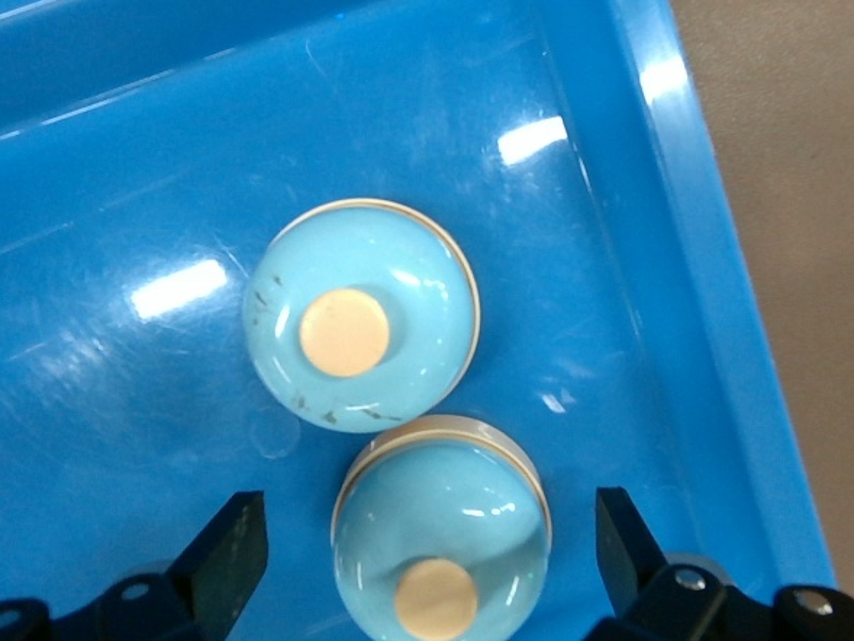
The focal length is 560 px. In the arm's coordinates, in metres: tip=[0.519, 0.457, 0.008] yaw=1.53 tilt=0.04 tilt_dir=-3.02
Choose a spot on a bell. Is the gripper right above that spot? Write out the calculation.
Bell: at (442, 532)
Where the gripper would land: (430, 499)
Gap right in the picture ≈ 0.005 m
Gap up in the picture ≈ 0.003 m
Picture right, in the arm's axes = (cos(yaw), sin(yaw)) = (cos(1.53), sin(1.53)) = (0.041, 0.999)
Picture up, in the arm's axes = (-sin(yaw), cos(yaw)) = (-0.999, 0.041)
Move = gap right × picture right + gap up × picture up = 0.005 × (0.041, 0.999) + 0.003 × (-0.999, 0.041) = (-0.003, 0.005) m
Goal = tip + move = (0.519, 0.457) + (-0.003, 0.005) = (0.516, 0.462) m
Length of the move = √((-0.003)² + 0.005²) = 0.006 m
Lined up (within 0.02 m)? 0.006 < 0.02, so yes
